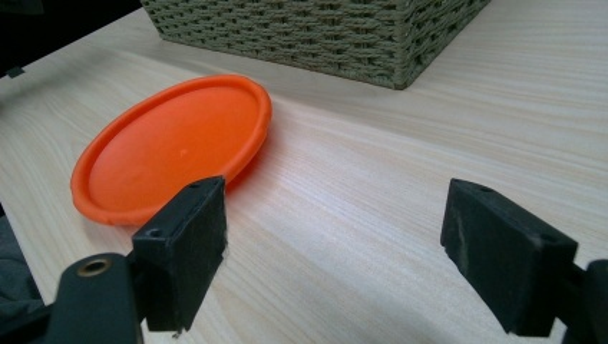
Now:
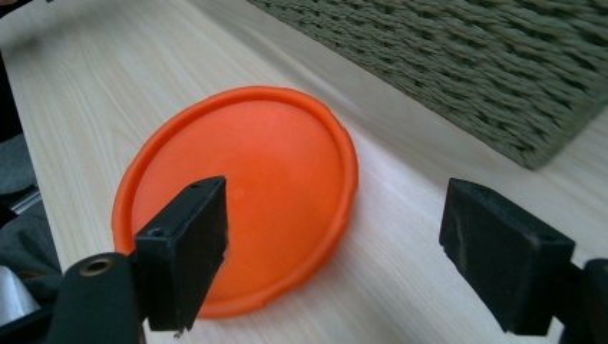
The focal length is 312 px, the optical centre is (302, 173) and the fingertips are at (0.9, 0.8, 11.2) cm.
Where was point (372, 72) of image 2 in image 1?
[284, 63]
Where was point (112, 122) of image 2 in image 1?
[71, 138]
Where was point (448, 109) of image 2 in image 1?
[337, 67]
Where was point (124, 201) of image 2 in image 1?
[79, 180]
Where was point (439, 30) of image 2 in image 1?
[312, 6]
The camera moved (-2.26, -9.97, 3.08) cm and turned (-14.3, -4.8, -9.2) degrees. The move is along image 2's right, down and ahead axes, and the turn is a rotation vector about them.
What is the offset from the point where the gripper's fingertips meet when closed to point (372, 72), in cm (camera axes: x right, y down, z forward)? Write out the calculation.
In image 1: (284, 63)
Lens distortion: small
Corrected for the turn = (284, 63) rotated by (14.3, 4.8, 9.2) degrees = (337, -35)
Shift in y = -35 - 72 = -107 px
Pixels from centre = -35 - 173 = -208 px
Depth = (focal length * move down - pixels from centre * move ahead) / shift = (312 * (-9.97) - (-208) * 3.08) / (-107) = (-3110.64 - (-640.64)) / (-107) = -2470 / (-107) = 23.1 cm
Right of the camera = (x - centre x) * depth / focal length = (372 - 302) * 23.1 / 312 = 5.2 cm
Down from the camera = (y - centre y) * depth / focal length = (72 - 173) * 23.1 / 312 = -7.5 cm
From the fingertips = (right, down, depth) - fingertips = (5.2, -7.5, 23.1) - (0.9, 0.8, 11.2) = (4.3, -8.3, 11.9) cm
Between the fingers? no
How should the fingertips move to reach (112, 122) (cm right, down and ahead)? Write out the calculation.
In image 1: (71, 138)
Lens distortion: small
Corrected for the turn = (71, 138) rotated by (14.3, 4.8, 9.2) degrees = (109, 24)
Shift in y = 24 - 122 = -98 px
Pixels from centre = 24 - 173 = -149 px
Depth = (focal length * move down - pixels from centre * move ahead) / shift = (312 * (-9.97) - (-149) * 3.08) / (-98) = (-3110.64 - (-458.92)) / (-98) = -2651.72 / (-98) = 27.1 cm
Right of the camera ≈ -16.7 cm
Down from the camera ≈ -4.4 cm
From the fingertips = (right, down, depth) - fingertips = (-16.7, -4.4, 27.1) - (0.9, 0.8, 11.2) = (-17.6, -5.2, 15.9) cm
Between the fingers? no
